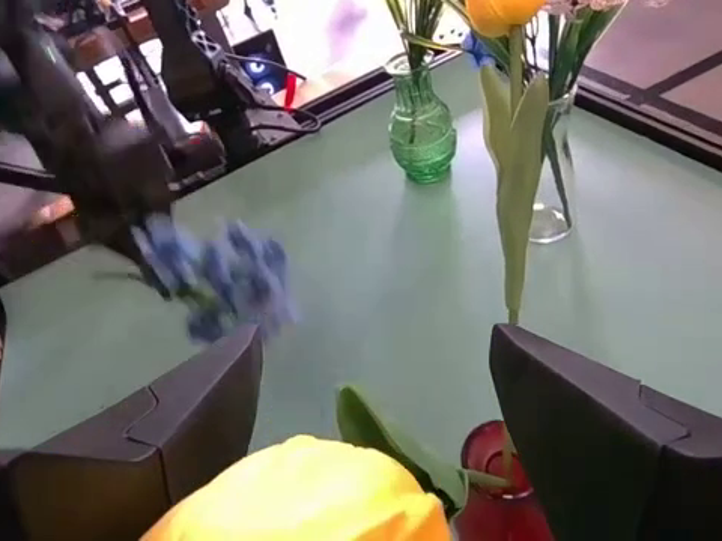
Give the depth of the spot at pixel column 217, row 451 relative to the camera. Measure in centimetres. Just the number. -> 7.6
Which has more distance from the camera: the spot at pixel column 262, row 489 or the spot at pixel column 148, row 146? -> spot at pixel column 148, row 146
From this vantage point, how far off is the yellow bud at column 307, row 493, in centimetres? Just the number. -> 6.0
